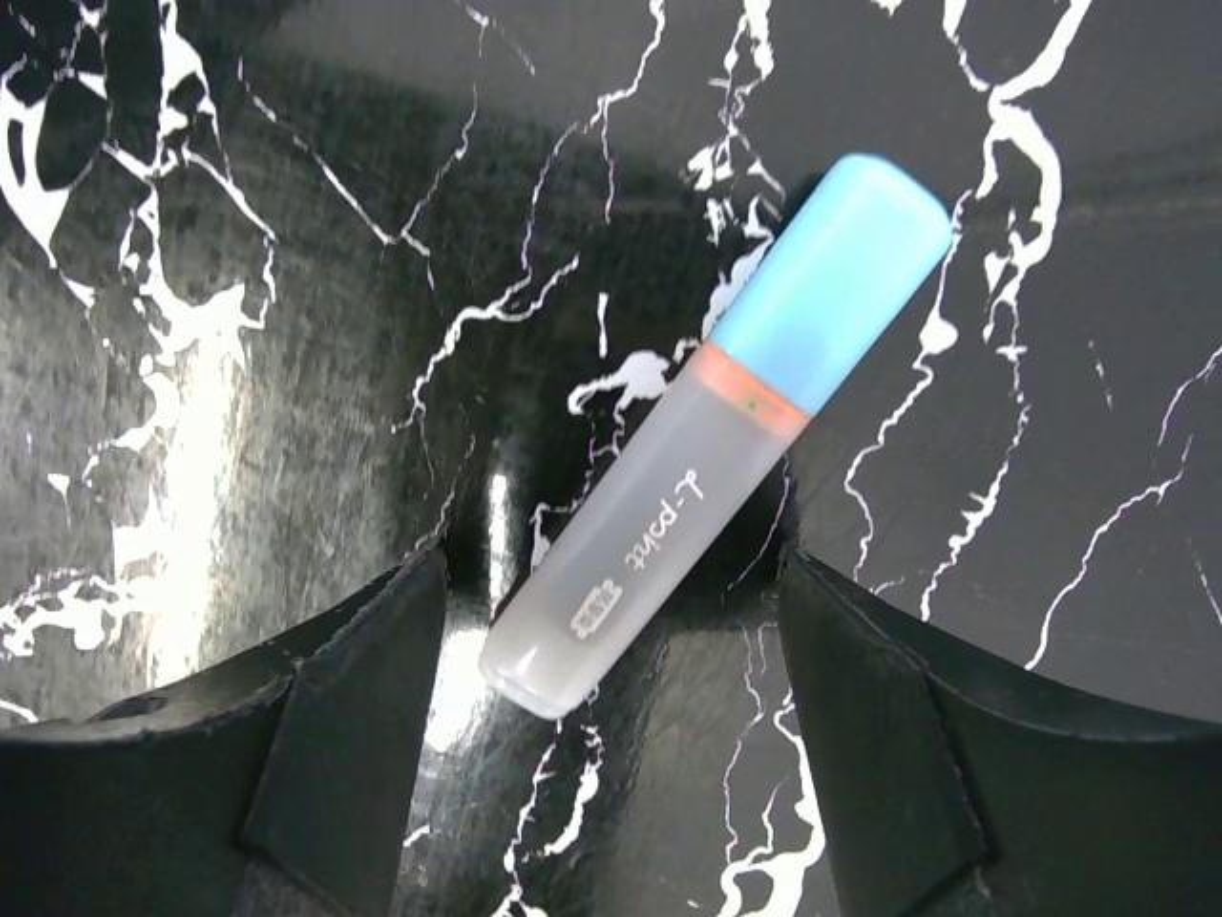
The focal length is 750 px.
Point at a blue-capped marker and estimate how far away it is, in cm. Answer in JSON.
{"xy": [863, 243], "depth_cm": 12.4}
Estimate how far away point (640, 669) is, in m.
0.160
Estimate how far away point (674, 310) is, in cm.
14.0
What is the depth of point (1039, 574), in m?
0.155
